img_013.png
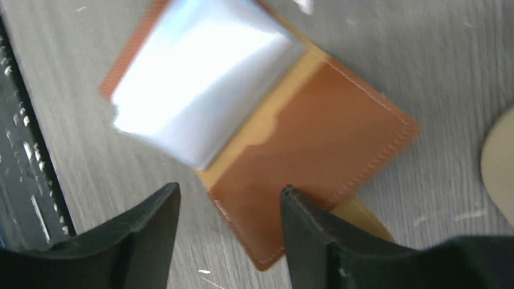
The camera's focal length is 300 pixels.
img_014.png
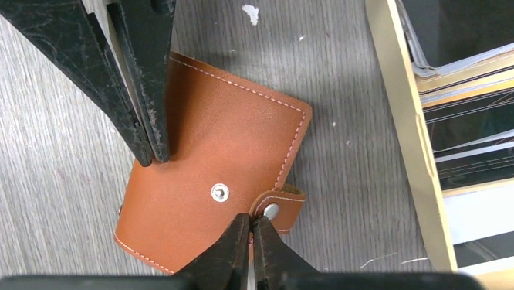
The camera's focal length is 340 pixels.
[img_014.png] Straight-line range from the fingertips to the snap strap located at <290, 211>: 2.2 cm.
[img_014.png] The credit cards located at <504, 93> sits 11.7 cm from the gripper's fingertips.
